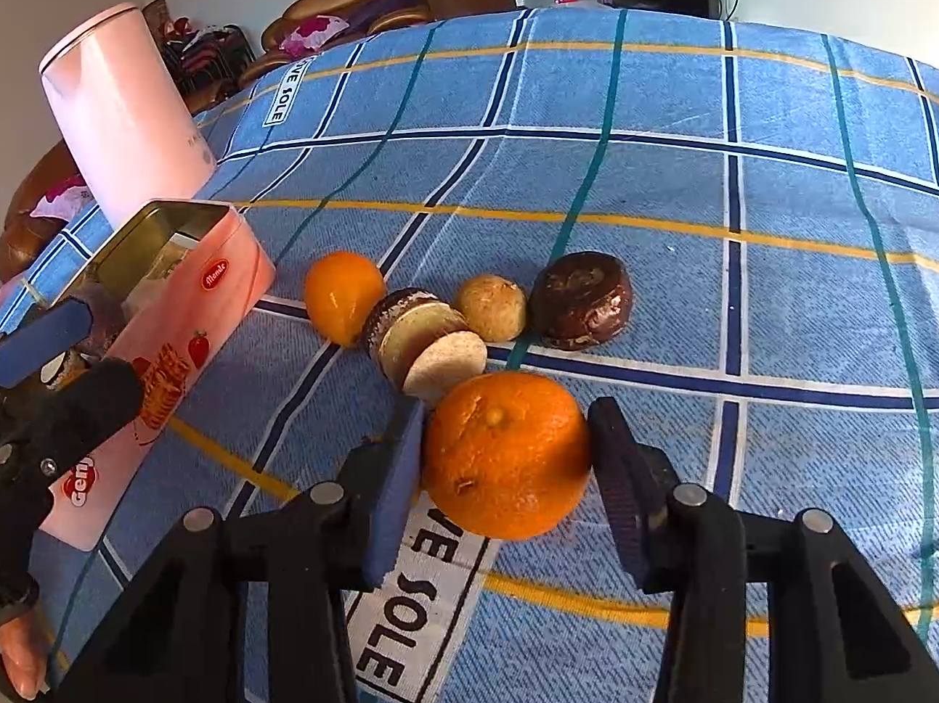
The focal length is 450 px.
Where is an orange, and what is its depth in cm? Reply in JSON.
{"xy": [505, 443], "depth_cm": 9.9}
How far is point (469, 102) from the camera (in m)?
0.293
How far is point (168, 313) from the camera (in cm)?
16.2
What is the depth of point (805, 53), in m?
0.221
